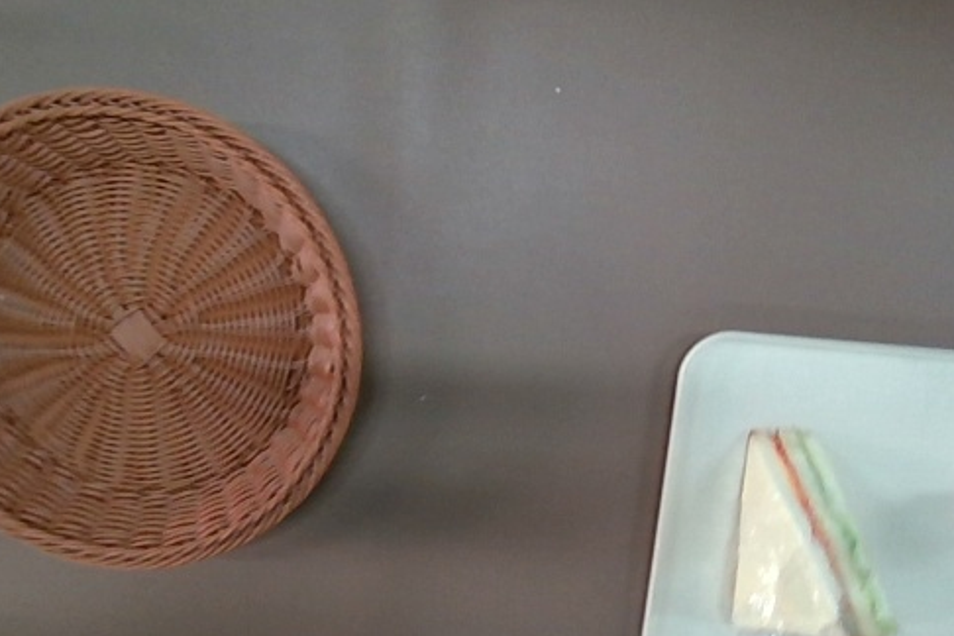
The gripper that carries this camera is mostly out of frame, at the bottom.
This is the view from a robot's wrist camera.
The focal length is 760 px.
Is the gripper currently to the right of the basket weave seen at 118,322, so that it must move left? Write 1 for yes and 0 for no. 1
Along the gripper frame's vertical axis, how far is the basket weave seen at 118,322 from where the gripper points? You'd move 36 mm up.
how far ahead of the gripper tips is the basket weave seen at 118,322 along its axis Something like 351 mm.
